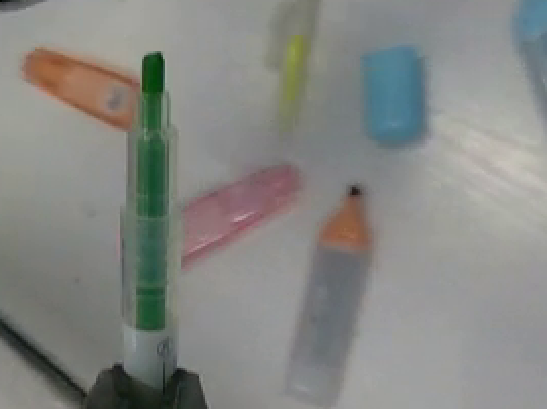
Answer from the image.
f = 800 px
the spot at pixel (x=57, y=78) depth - 17.5 inches
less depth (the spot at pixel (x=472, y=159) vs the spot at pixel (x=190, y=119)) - The spot at pixel (x=472, y=159)
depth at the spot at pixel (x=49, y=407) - 17.0 inches
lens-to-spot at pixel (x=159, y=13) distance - 17.1 inches
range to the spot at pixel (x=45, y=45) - 18.3 inches
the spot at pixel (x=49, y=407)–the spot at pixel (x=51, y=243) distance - 3.7 inches
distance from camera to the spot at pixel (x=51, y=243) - 17.7 inches
